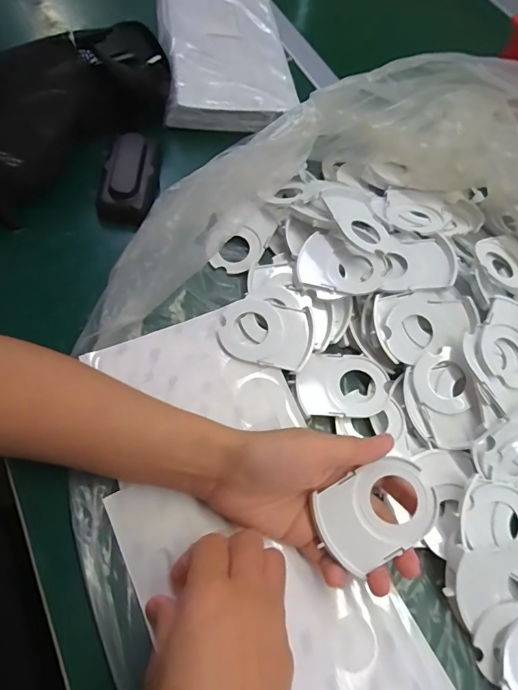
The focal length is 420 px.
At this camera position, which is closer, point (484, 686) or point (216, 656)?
point (216, 656)

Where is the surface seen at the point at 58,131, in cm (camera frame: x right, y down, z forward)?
(-19.0, -20.3, 39.8)

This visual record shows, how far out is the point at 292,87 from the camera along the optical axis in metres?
0.484

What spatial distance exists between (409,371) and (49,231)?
1.127ft

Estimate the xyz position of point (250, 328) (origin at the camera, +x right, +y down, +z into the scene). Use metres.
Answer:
(-0.007, -0.015, 0.358)

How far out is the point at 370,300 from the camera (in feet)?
1.186

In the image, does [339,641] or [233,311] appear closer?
[339,641]

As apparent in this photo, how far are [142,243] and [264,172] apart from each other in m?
0.132

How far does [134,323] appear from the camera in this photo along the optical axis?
0.352 m

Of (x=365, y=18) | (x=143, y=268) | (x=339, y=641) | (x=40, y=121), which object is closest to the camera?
(x=339, y=641)

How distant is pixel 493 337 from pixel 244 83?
0.400m

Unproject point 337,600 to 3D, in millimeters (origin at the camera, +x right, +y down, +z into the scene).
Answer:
(52, 169, 282)

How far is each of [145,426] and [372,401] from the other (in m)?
0.179

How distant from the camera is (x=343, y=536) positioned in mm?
271

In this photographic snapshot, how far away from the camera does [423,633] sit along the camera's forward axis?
28.9 centimetres

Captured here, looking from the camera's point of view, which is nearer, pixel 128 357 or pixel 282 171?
pixel 128 357

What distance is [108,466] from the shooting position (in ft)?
0.918

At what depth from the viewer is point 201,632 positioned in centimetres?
20.2

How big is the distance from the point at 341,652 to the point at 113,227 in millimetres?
382

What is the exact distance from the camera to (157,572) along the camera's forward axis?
11.07 inches

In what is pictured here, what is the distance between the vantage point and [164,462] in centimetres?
27.4

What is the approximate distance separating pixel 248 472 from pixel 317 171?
0.347m

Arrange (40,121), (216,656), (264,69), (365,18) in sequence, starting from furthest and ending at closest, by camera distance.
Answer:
(365,18)
(264,69)
(40,121)
(216,656)
